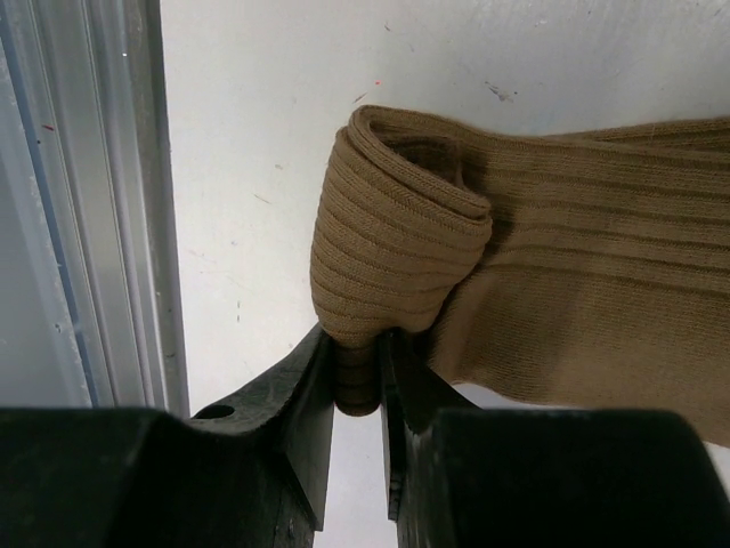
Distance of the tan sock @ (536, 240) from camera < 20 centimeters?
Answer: Yep
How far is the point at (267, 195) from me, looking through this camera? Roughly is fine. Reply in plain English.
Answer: The point at (267, 195) sits about 16 centimeters away.
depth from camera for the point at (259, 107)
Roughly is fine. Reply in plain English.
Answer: Depth: 15 centimeters.
